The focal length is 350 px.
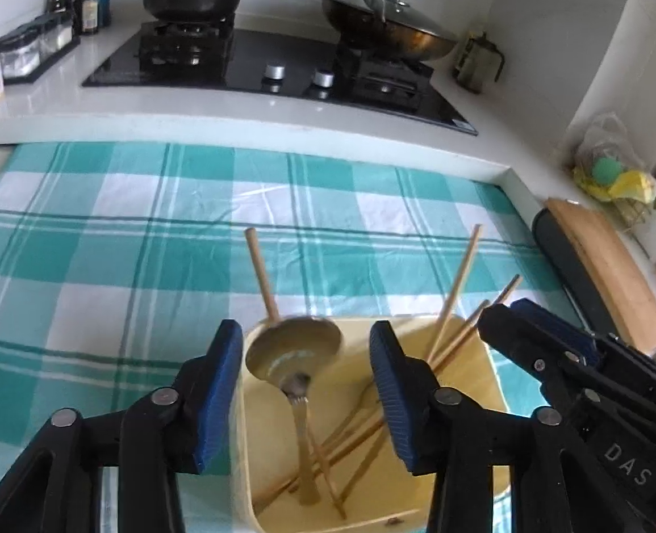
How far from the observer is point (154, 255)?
33.6 centimetres

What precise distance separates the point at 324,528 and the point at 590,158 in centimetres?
87.0

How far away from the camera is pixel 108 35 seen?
1.918 feet

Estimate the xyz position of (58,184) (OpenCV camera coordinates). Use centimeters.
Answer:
(-34.9, -10.1, 34.9)

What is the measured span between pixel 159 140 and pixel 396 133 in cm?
37.0

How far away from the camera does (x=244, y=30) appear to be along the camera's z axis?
74.3cm

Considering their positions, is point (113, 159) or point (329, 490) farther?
point (113, 159)

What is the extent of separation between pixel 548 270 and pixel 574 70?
0.528 metres

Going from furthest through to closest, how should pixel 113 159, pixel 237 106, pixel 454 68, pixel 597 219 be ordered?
1. pixel 454 68
2. pixel 597 219
3. pixel 237 106
4. pixel 113 159

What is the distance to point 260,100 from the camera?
49.4 centimetres

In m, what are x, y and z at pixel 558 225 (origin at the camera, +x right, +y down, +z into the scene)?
(0.387, -0.060, 0.495)

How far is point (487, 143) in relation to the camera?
640 millimetres

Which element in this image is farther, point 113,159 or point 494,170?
point 494,170

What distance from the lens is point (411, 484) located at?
244 mm

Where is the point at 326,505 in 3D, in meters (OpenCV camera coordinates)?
(0.003, 0.186, 0.227)

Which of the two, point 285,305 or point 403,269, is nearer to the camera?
point 285,305

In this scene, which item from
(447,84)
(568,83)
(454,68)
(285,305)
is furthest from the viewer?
(454,68)

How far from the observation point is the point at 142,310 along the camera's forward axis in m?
0.295

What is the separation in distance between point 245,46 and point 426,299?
2.114ft

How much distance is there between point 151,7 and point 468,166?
67.6cm

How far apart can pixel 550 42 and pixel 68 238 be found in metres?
1.088

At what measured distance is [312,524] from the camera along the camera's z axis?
214mm

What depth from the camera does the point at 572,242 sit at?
47.0 centimetres
